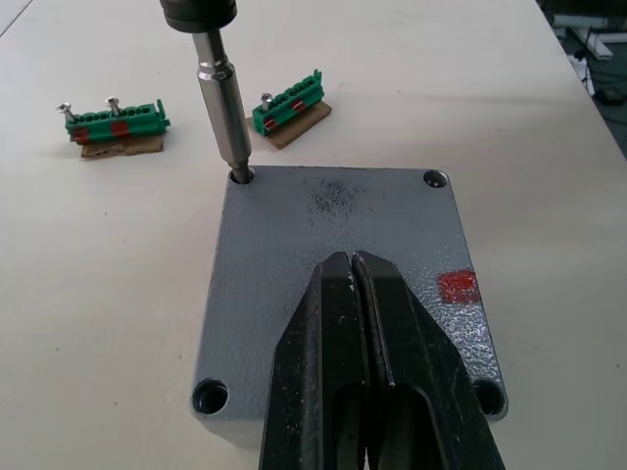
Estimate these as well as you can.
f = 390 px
Suppose the picture is reflected across a vertical line. Would the screw at x=64, y=108 then sit to the right or left of the green terminal block at x=306, y=93?
right

Would a block dropped immediately to the image-right of the screw at x=64, y=108 crowd the space between the screw at x=64, y=108 and the green terminal block at x=306, y=93?
yes

